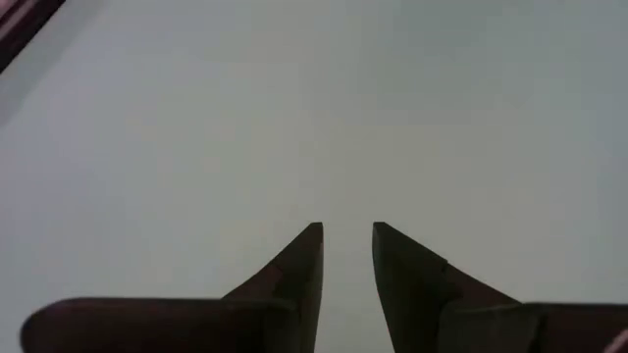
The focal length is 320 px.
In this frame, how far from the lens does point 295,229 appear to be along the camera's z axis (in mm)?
243

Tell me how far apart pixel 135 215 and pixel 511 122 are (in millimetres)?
329

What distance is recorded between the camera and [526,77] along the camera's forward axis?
30.6 cm

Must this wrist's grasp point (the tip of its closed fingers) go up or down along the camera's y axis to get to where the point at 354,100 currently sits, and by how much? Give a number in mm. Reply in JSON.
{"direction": "up", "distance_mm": 89}

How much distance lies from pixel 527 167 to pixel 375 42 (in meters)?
0.178

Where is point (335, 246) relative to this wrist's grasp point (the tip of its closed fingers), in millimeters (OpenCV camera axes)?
(4, 32, 133)

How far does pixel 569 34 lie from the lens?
1.073ft

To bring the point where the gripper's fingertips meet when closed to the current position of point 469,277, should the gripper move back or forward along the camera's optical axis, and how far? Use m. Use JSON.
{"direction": "back", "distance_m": 0.041}

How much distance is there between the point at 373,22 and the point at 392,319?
0.294m

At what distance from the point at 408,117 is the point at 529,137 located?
11.5 cm

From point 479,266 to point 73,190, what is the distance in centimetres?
31.7

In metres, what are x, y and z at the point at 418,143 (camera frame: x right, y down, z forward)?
(0.088, -0.031, 0.274)

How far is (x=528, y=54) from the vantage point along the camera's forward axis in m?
0.315

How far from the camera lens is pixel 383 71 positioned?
0.956ft

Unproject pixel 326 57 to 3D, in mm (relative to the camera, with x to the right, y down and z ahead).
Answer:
(9, -112, 289)

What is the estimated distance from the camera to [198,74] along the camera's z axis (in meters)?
0.272

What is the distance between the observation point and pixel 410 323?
0.240 feet

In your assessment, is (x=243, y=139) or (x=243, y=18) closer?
(x=243, y=139)

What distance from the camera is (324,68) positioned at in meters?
0.286

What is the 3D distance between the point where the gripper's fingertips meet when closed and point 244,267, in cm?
14.5

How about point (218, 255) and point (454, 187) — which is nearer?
point (218, 255)

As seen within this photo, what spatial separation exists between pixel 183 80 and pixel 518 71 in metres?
0.314

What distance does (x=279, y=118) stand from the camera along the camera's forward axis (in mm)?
268

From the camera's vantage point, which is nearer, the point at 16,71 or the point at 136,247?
the point at 136,247

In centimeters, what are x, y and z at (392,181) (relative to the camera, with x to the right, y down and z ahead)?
(6.3, 0.2, 26.2)
